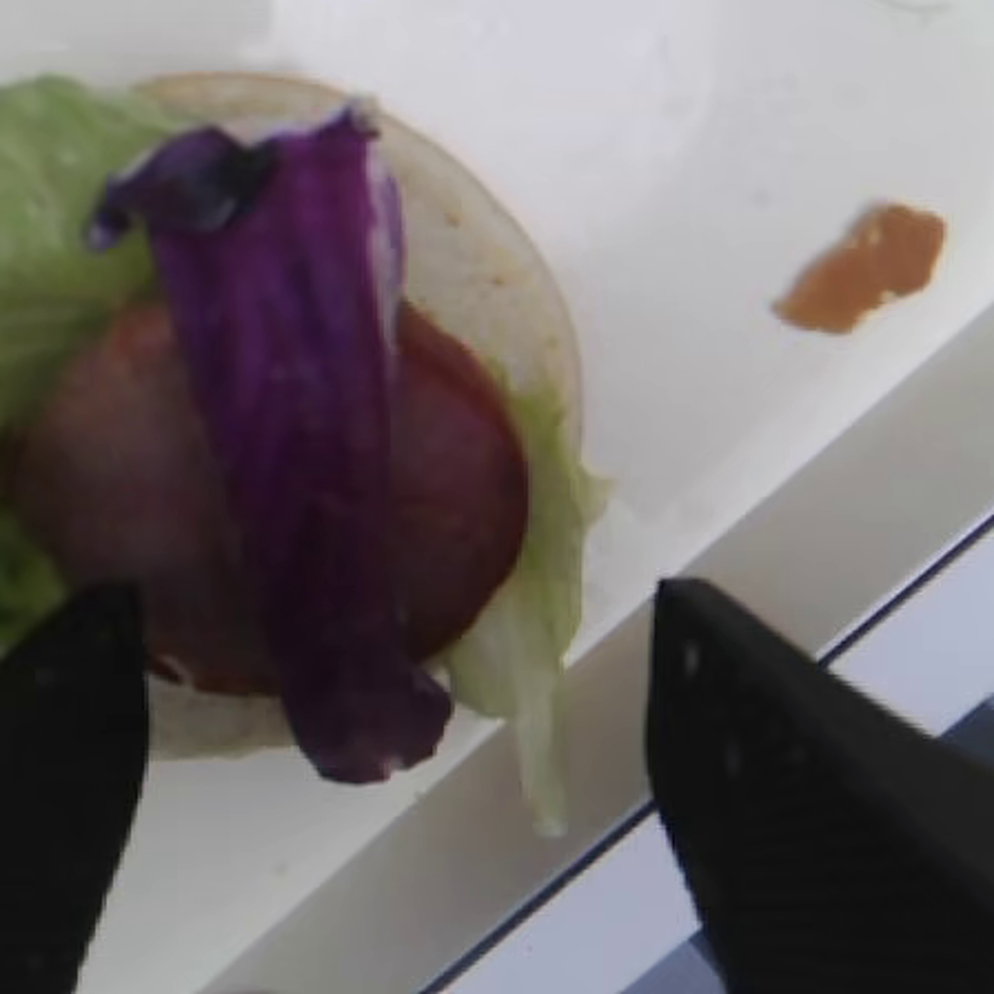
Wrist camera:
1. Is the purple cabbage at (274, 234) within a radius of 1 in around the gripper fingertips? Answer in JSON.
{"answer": false}
